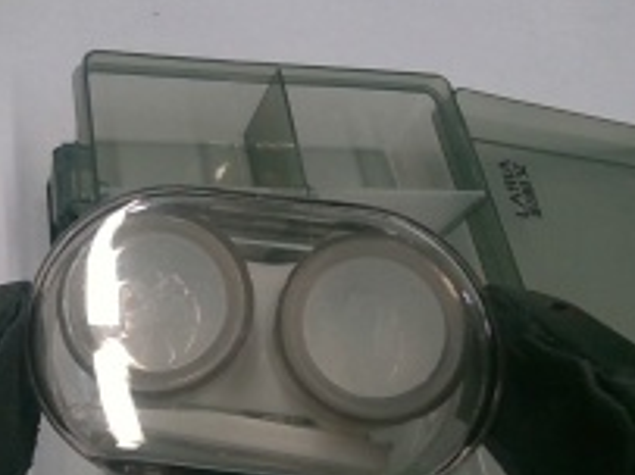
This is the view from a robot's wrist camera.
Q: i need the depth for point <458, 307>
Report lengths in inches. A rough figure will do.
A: Looks like 4 inches.
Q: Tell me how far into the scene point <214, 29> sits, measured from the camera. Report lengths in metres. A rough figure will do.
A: Roughly 0.28 metres from the viewpoint.
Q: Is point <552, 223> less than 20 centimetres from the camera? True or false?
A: false
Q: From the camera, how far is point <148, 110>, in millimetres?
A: I'd estimate 225 millimetres.
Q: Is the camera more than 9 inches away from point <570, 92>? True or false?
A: true
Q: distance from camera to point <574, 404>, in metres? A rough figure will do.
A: Roughly 0.08 metres.
